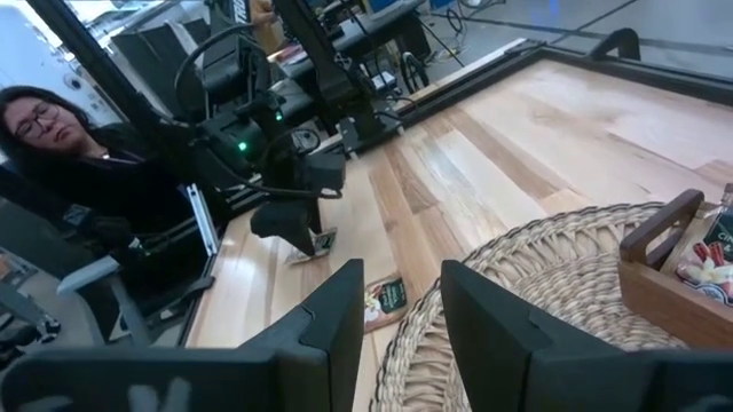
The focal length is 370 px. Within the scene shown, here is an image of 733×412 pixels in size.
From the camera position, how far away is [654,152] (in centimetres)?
39.2

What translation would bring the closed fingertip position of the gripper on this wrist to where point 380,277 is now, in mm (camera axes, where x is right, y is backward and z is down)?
(5, -328, 62)

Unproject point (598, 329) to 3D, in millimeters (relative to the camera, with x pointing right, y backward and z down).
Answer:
(172, -274, 90)

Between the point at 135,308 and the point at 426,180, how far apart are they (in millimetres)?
1256

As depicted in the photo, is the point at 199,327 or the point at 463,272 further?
the point at 199,327

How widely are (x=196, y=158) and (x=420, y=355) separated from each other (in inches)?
12.00

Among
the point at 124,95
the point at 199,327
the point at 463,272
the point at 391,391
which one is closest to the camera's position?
the point at 463,272

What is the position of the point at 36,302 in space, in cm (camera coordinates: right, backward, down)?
(-290.9, -321.7, 82.4)

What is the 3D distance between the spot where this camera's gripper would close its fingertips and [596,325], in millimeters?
244

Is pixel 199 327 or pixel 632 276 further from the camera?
pixel 199 327

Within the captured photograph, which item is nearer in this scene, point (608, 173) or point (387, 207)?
point (608, 173)

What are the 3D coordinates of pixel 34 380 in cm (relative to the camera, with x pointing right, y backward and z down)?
(-3.3, -3.6, 1.7)

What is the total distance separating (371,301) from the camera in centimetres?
40.5

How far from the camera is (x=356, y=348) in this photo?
88mm

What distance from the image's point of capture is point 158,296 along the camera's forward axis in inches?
52.87

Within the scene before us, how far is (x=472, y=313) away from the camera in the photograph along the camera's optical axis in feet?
0.265

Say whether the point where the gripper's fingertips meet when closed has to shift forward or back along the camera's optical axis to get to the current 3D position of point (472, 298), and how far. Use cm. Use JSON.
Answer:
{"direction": "back", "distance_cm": 2.9}

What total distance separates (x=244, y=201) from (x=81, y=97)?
13.159 ft

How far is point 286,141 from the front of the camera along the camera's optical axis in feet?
1.508

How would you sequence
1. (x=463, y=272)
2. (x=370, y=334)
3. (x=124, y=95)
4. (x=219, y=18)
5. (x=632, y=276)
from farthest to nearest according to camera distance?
(x=124, y=95) → (x=219, y=18) → (x=370, y=334) → (x=632, y=276) → (x=463, y=272)

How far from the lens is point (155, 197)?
0.882m

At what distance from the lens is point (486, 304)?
75mm

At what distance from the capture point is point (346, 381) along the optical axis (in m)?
0.075

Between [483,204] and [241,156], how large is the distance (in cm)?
28.8

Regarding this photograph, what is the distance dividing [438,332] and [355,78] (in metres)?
0.492

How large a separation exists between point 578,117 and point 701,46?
2.385 metres

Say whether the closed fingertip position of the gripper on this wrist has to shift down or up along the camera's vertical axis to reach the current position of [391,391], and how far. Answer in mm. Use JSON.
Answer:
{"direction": "down", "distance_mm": 137}
